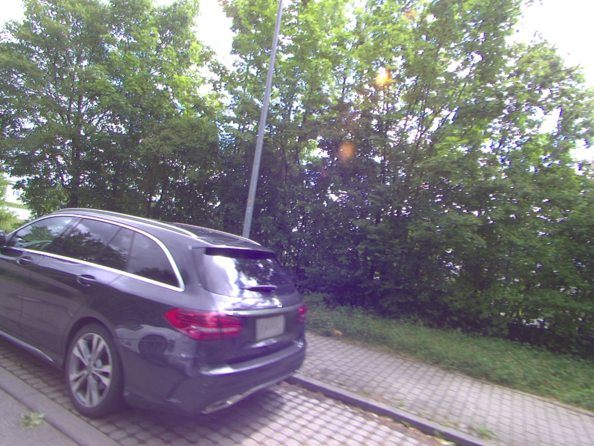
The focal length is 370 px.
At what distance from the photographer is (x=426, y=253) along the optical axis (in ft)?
22.5

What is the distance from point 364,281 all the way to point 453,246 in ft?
6.25

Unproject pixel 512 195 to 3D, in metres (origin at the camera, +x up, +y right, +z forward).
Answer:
(0.51, 4.23, 7.27)

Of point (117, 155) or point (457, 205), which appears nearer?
point (457, 205)

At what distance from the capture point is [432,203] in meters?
7.03

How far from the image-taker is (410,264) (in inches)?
271

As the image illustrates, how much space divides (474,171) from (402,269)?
2.21m

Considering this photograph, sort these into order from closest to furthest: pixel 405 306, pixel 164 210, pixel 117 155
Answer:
1. pixel 405 306
2. pixel 117 155
3. pixel 164 210

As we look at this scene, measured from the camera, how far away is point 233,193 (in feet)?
28.1

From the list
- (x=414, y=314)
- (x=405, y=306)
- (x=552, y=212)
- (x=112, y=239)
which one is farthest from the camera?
(x=405, y=306)

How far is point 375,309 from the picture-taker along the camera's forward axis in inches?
314

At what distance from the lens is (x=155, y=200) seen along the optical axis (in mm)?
12019

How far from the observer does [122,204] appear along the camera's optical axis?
34.1 ft

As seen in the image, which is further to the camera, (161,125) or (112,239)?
(161,125)

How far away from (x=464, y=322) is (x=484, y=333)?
0.43 m

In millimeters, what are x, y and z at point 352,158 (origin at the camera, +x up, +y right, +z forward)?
(1577, 1420, 9468)

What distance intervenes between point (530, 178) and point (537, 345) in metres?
3.25

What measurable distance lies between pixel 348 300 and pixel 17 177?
37.2 feet

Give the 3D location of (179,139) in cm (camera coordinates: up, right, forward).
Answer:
(202, -297, 927)

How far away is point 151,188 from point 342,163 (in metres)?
5.99

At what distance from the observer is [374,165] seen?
857 centimetres

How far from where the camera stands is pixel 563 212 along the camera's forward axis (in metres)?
6.61
